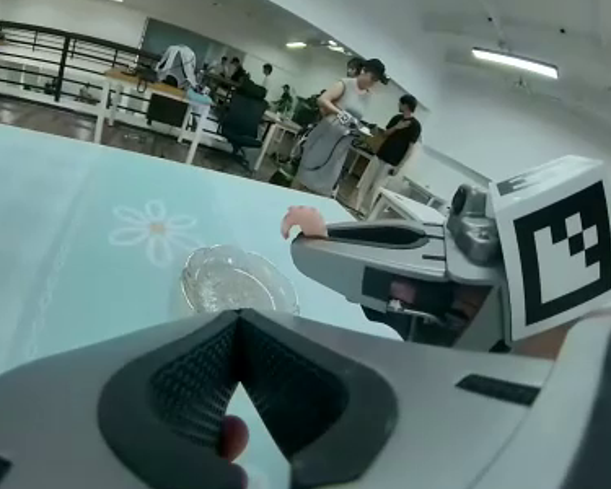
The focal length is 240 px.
- i need the depth for the point at (x=191, y=290)
Answer in a sentence.
- I'd estimate 0.27 m.
- Estimate the distance between the camera and the point at (x=274, y=163). Tell me briefly.
- Around 3.70 m.
- What is the distance between the camera and the point at (x=251, y=414)? Answer in a sentence.
- It's about 0.22 m away.
- Estimate depth: the point at (x=74, y=119). Tell me briefly.
- Looks like 1.59 m.
- I'd like to know how much farther the point at (x=367, y=39) is than the point at (x=70, y=209) from where the camera is. Answer in a sentence.
- The point at (x=367, y=39) is farther by 2.65 m.
- Estimate the real-world distance between the point at (x=254, y=171) and the point at (x=274, y=163). Answer in a sentence.
- It's about 0.88 m.
